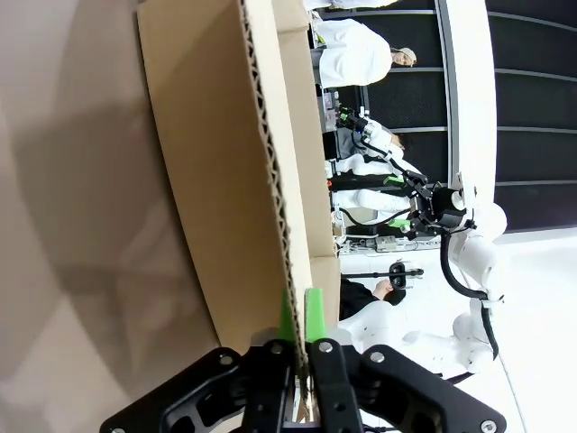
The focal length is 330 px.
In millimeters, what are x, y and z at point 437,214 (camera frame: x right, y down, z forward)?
(311, -15, 634)

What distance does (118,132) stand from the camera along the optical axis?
0.175 m

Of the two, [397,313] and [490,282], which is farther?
[397,313]

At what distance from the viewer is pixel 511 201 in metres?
4.369

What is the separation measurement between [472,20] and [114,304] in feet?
16.195

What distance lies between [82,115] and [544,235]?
6.150m

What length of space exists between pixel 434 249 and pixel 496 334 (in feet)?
14.317

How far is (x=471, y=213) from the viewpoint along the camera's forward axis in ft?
2.044

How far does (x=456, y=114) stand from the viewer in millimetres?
4004

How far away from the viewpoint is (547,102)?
3546 mm

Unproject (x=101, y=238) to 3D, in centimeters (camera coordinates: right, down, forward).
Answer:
(-10.4, 1.0, 16.1)

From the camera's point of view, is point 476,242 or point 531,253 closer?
point 476,242

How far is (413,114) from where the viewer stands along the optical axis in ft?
14.042

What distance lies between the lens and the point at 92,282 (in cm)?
15.2

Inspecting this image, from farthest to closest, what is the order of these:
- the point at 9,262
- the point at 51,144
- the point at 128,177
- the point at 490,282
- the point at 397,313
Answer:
the point at 397,313 > the point at 490,282 > the point at 128,177 > the point at 51,144 > the point at 9,262

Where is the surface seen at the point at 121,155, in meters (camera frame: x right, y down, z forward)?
(-0.102, -0.040, 0.179)

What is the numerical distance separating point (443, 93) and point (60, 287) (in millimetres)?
4891

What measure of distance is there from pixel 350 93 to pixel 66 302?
4.812 m

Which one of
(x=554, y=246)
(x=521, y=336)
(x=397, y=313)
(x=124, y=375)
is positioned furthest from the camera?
(x=554, y=246)

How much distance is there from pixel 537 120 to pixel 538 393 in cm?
376.1

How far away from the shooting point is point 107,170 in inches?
6.61

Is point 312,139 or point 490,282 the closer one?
point 312,139

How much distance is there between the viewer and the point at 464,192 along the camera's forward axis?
1.878 ft
